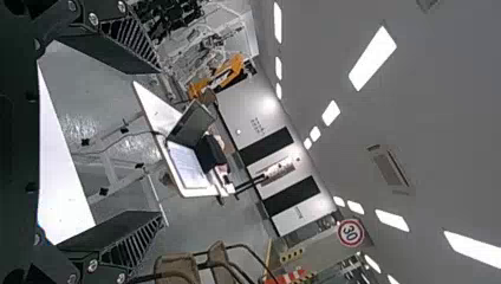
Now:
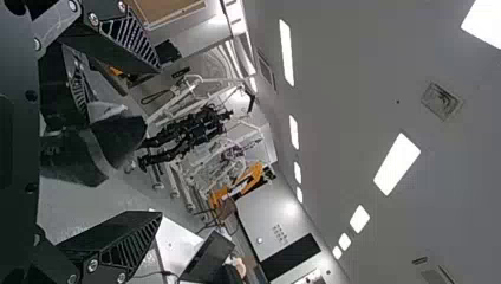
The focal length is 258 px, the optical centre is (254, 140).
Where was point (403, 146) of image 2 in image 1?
[381, 40]
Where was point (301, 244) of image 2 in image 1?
[277, 136]
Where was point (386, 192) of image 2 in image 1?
[358, 87]
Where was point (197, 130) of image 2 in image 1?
[173, 12]
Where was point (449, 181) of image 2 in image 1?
[414, 77]
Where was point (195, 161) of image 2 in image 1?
[173, 51]
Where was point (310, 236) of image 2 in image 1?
[285, 129]
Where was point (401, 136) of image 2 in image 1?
[381, 30]
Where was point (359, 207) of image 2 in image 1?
[332, 102]
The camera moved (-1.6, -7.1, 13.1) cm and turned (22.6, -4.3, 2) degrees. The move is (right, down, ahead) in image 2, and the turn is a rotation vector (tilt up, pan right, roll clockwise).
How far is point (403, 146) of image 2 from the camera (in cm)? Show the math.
Match in image 1: (381, 40)
Lens distortion: small
With the camera's turn undone = (381, 40) rotated by (-22.6, 4.3, -2) degrees = (394, 140)
Disparity in x = 394 - 403 = -9 px, too small to triangulate
Estimated depth: about 257.6 cm
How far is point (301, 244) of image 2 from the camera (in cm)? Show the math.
Match in image 1: (277, 136)
Lens distortion: small
With the camera's turn undone = (277, 136) rotated by (-22.6, 4.3, -2) degrees = (301, 242)
Disparity in y = 242 - 244 = -2 px, too small to triangulate
Estimated depth: about 847.3 cm
